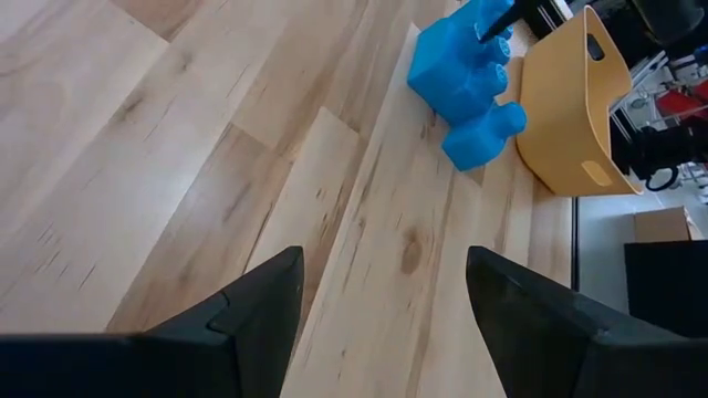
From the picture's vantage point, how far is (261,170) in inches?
7.96

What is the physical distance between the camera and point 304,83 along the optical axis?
0.767 ft

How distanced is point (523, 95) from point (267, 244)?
358 millimetres

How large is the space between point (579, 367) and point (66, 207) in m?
0.180

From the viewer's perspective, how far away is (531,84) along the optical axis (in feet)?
1.341

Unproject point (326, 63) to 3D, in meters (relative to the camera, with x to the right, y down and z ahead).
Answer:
(-0.021, -0.097, 0.250)

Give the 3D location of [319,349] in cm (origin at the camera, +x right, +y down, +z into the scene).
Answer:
(-2.1, 8.3, 20.1)

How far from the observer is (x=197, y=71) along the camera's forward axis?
0.191m

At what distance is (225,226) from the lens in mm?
183

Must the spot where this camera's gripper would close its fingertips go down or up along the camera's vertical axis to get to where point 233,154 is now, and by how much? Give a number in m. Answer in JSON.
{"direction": "up", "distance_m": 0.045}

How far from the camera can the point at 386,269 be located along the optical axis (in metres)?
0.244

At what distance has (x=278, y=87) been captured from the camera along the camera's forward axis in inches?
8.69

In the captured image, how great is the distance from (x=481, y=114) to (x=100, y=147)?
0.266 metres

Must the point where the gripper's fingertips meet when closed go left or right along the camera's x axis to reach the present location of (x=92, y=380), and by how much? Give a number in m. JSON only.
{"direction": "left", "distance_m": 0.036}

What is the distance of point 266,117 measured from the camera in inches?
8.30

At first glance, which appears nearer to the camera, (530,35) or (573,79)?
(573,79)

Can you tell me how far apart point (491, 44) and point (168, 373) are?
1.021ft

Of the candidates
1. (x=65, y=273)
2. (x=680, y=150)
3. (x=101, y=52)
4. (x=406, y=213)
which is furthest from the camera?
(x=680, y=150)

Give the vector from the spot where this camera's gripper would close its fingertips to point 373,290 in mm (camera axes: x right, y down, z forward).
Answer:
(1, 38, 124)

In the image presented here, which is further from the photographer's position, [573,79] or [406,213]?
[573,79]

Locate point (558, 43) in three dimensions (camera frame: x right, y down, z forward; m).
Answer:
(0.229, -0.180, 0.404)

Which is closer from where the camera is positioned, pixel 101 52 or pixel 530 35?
pixel 101 52

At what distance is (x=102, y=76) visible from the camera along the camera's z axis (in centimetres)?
16.3

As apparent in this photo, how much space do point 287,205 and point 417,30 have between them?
22.0cm

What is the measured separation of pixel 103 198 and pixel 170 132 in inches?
1.72

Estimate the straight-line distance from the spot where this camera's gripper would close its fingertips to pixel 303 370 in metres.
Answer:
0.117

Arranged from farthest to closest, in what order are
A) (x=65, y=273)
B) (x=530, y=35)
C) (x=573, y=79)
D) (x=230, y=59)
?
(x=530, y=35) > (x=573, y=79) > (x=230, y=59) > (x=65, y=273)
